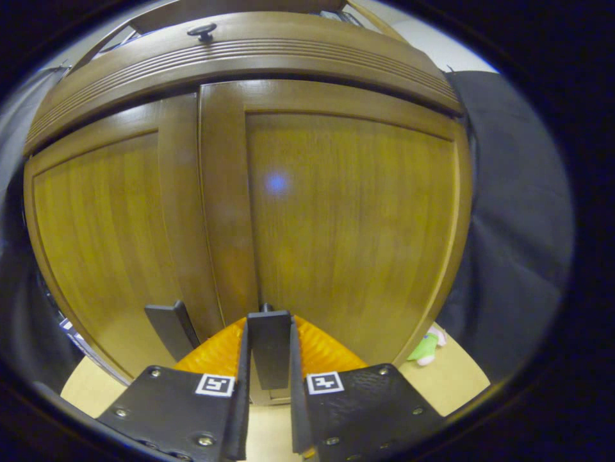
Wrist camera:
point column 250, row 138 camera range (centimeters): 11.9
depth reading for point column 244, row 97 (centimeters): 10.8
distance between point column 369, row 264 and point column 244, row 97 (centimeters): 17.7
point column 158, row 319 distance from point column 334, row 150 (centimeters): 19.6
nearer the camera, point column 369, row 264 or point column 158, row 319: point column 158, row 319
point column 233, row 224 / point column 406, row 121 distance (centimeters): 17.4
point column 406, row 121 distance to camera (centimeters): 14.0
